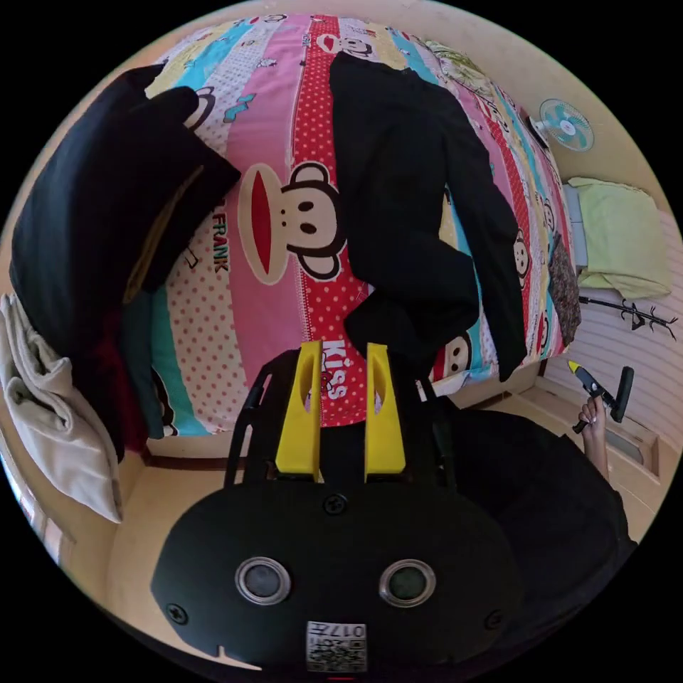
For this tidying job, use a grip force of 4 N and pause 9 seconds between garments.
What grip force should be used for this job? The grip force should be 4 N.
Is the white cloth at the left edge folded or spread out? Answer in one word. Folded
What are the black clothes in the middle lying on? A bed with a cartoon monkey sheet
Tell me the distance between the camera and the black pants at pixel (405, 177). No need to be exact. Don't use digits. nine inches
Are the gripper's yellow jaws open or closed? The gripper is open, with a gap between its yellow jaws.
